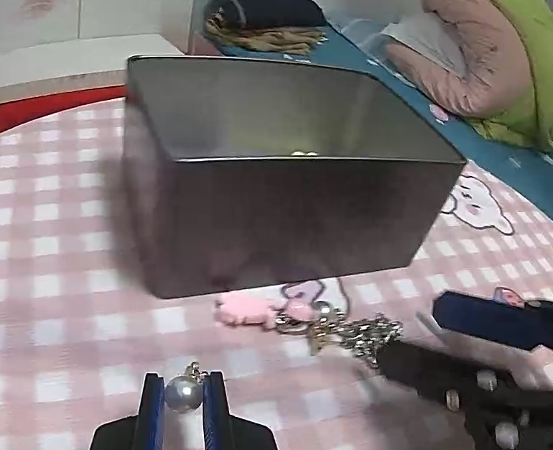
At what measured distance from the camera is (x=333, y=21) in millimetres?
1670

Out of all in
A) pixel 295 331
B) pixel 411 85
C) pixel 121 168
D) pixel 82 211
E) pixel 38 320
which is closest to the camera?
pixel 38 320

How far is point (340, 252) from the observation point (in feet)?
0.67

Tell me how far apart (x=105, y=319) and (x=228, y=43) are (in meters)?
1.27

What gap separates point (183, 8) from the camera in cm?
136.0

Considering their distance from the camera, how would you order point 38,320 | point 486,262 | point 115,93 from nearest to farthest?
point 38,320
point 486,262
point 115,93

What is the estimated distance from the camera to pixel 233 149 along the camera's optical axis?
0.843ft

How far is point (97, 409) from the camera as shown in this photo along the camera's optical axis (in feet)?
0.44

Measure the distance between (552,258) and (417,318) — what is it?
6.78 inches

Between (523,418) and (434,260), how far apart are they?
145 mm

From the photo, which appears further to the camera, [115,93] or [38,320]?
[115,93]

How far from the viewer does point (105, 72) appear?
3.485 feet

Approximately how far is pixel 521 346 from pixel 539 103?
135.3 centimetres

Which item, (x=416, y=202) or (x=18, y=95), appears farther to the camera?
(x=18, y=95)

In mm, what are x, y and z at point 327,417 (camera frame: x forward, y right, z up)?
(157, 22, -72)

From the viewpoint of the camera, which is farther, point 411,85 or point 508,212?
point 411,85

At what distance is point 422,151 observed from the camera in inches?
8.84

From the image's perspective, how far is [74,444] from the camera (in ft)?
0.40

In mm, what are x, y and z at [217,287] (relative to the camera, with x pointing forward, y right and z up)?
(187, -25, -27)

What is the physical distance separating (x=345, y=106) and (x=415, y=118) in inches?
2.06

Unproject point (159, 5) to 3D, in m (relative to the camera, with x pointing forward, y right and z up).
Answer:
(1.307, -0.347, 0.734)

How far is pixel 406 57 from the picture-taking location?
1.41m

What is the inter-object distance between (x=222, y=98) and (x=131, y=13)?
128.7 centimetres
